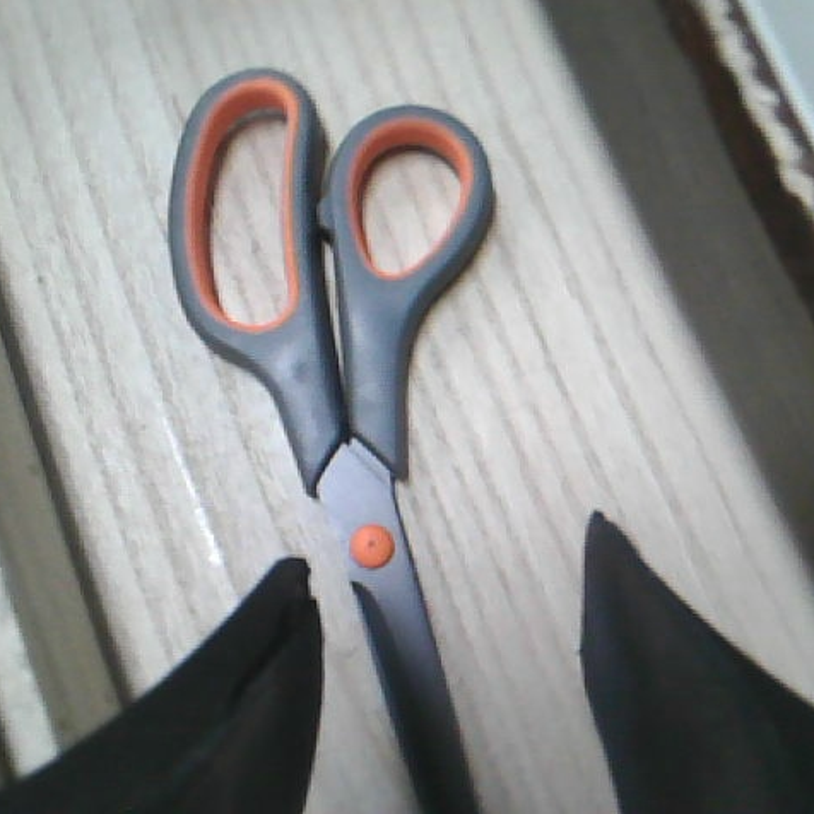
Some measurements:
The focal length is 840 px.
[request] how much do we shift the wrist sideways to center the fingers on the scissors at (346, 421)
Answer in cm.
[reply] 2.6 cm left
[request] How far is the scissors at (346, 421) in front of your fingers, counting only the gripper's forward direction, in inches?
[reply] 3.2 in
